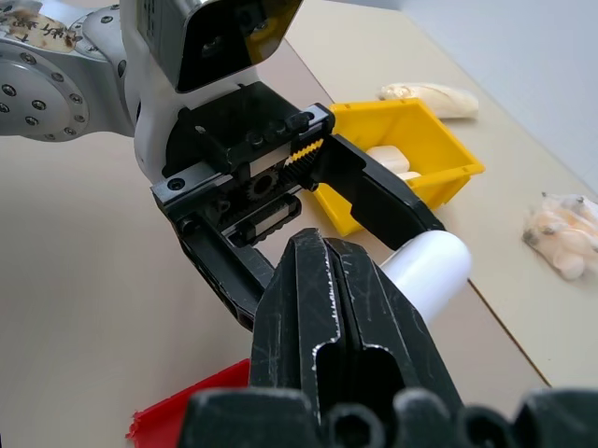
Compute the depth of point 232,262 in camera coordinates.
About 12.6 cm.
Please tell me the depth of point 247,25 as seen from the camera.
About 11.2 cm.
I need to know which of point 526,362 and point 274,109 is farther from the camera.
Point 526,362.
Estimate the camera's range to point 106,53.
About 16.7 cm.
